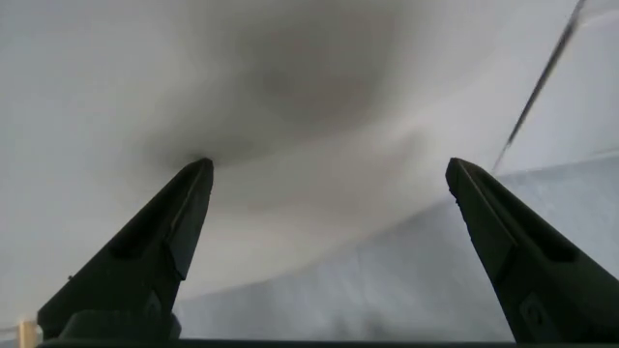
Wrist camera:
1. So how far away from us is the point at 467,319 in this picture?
It's about 59.5cm away.
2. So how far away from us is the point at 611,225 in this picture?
It's about 53.6cm away.
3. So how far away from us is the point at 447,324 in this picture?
It's about 60.9cm away.
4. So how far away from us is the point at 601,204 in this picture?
It's about 54.6cm away.
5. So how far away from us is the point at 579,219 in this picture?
It's about 55.6cm away.
